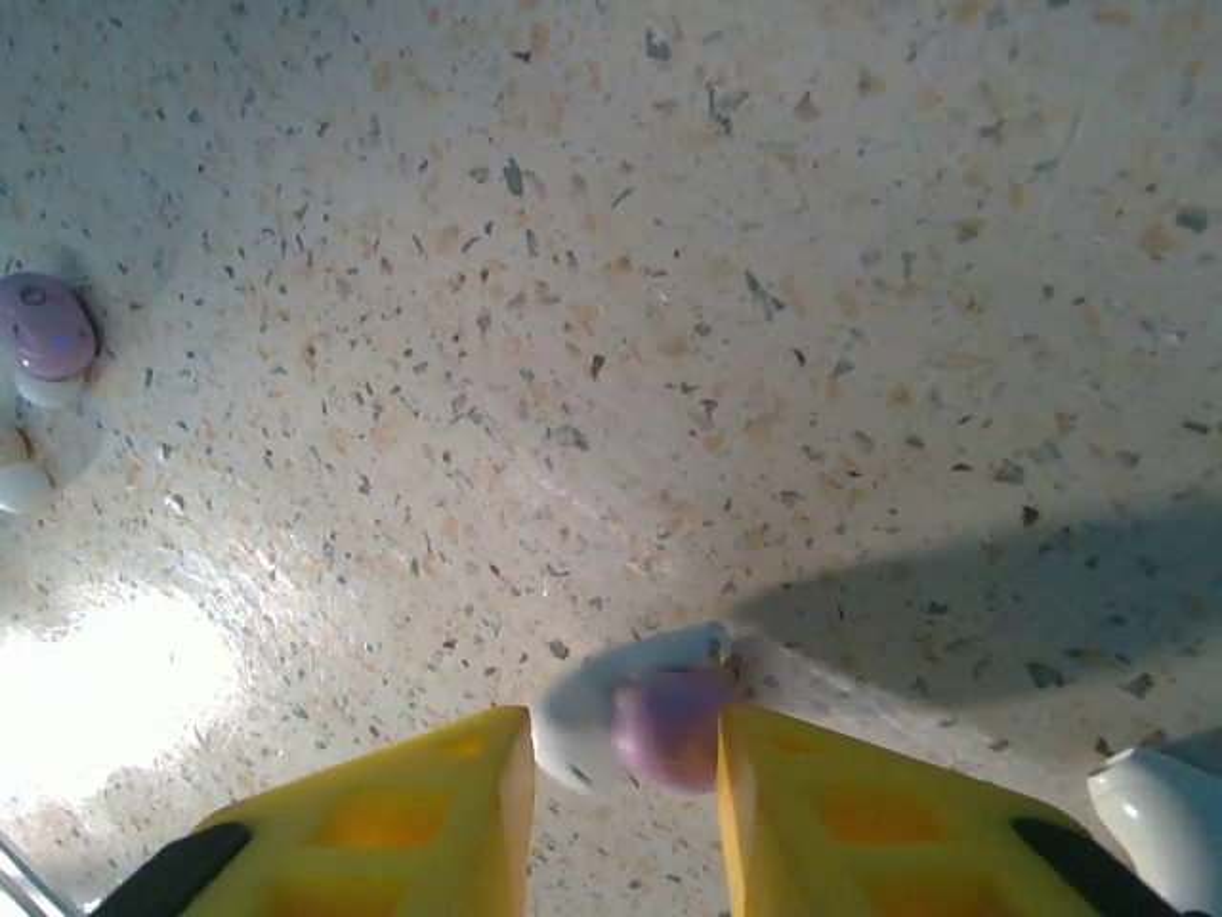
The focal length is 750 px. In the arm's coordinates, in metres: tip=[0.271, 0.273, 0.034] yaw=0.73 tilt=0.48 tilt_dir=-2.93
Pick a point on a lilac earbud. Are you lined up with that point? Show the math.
Lilac earbud: at (673, 738)
Spot straight below the gripper: (638, 726)
Offset right in the image: about 0.004 m
Offset up in the image: about 0.000 m
Image right, in the arm's axes = (cos(yaw), sin(yaw)) = (cos(0.73), sin(0.73)) = (0.745, 0.667)
Image up, in the arm's axes = (-sin(yaw), cos(yaw)) = (-0.667, 0.745)
Move = offset right * image right + offset up * image up = 0.004 * (0.745, 0.667) + 0.000 * (-0.667, 0.745) = (0.003, 0.003) m
New position = tip + move = (0.271, 0.273) + (0.003, 0.003) = (0.274, 0.276) m
Distance to move = sqrt(0.003^2 + 0.003^2) = 0.004 m
Lined up (within 0.02 m)? 0.004 < 0.02, so yes
